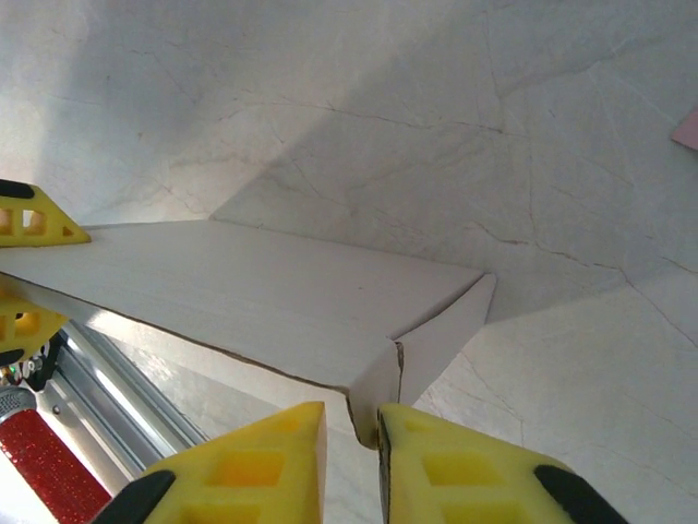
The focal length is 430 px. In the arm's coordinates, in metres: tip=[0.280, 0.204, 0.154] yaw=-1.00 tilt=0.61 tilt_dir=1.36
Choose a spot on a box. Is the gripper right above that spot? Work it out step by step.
Box: at (252, 296)
Going straight down, the gripper lands at: (350, 425)
Gap right in the picture ~ -0.047 m
Gap up in the picture ~ 0.023 m
Picture right, in the arm's axes = (cos(yaw), sin(yaw)) = (cos(-1.00), sin(-1.00)) = (0.540, -0.841)
Picture up, in the arm's axes = (-sin(yaw), cos(yaw)) = (0.841, 0.540)
Move = gap right * picture right + gap up * picture up = -0.047 * (0.540, -0.841) + 0.023 * (0.841, 0.540) = (-0.006, 0.052) m
Goal = tip + move = (0.280, 0.204) + (-0.006, 0.052) = (0.274, 0.256) m
Length of the move = sqrt((-0.006)**2 + 0.052**2) = 0.052 m
Lined up (within 0.02 m)? 0.052 >= 0.02, so no
